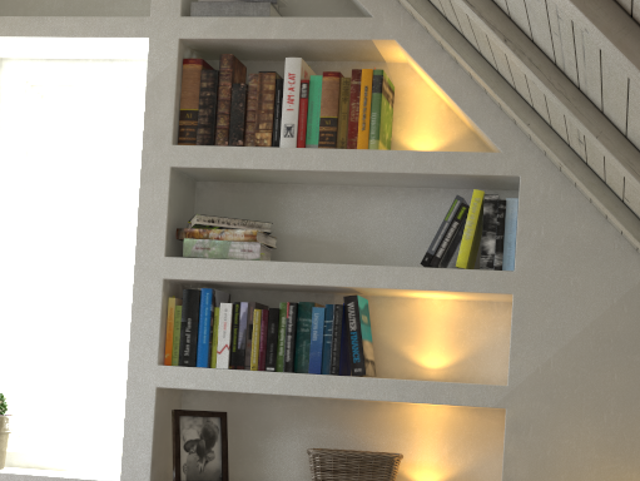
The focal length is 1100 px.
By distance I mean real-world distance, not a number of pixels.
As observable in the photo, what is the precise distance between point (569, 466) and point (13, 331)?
6.23 ft

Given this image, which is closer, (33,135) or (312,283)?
(312,283)

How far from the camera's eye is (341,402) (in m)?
3.34

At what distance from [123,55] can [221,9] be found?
0.41 metres

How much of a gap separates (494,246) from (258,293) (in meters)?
0.78

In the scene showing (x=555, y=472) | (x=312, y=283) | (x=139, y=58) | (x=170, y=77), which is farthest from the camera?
(x=139, y=58)

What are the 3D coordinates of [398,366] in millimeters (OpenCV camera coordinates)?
(237, 379, 3310)

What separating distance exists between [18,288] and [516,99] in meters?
1.91

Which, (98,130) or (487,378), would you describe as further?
(98,130)

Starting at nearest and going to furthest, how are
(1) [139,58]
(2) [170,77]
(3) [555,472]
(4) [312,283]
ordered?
1. (3) [555,472]
2. (4) [312,283]
3. (2) [170,77]
4. (1) [139,58]

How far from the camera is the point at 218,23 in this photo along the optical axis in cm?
341

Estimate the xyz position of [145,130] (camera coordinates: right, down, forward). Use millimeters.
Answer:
(-511, -317, 3416)

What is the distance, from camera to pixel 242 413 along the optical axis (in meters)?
3.42

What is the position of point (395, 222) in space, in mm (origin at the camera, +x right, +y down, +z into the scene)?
(229, -54, 3383)

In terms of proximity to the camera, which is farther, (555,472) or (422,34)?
(422,34)

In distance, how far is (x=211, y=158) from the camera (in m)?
3.35

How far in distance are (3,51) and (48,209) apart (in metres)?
0.52

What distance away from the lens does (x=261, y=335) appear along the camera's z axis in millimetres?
3267

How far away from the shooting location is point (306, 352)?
3.23 meters

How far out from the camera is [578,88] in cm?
200

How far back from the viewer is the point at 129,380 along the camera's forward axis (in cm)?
331

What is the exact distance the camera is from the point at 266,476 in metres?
3.37

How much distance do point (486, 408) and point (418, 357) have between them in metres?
0.26
